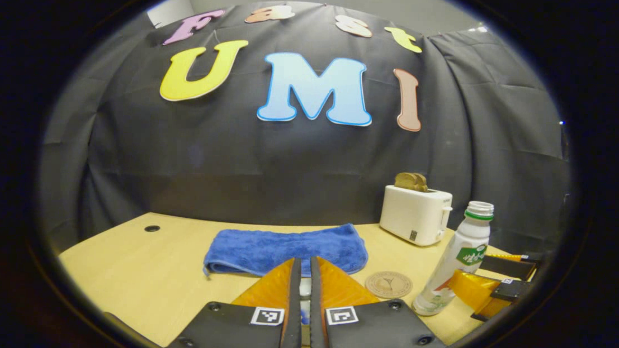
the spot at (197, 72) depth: 0.48 meters.
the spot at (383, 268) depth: 0.33 meters.
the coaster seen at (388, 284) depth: 0.26 meters.
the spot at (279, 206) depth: 0.61 meters.
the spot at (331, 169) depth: 0.62 meters.
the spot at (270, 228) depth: 0.59 meters.
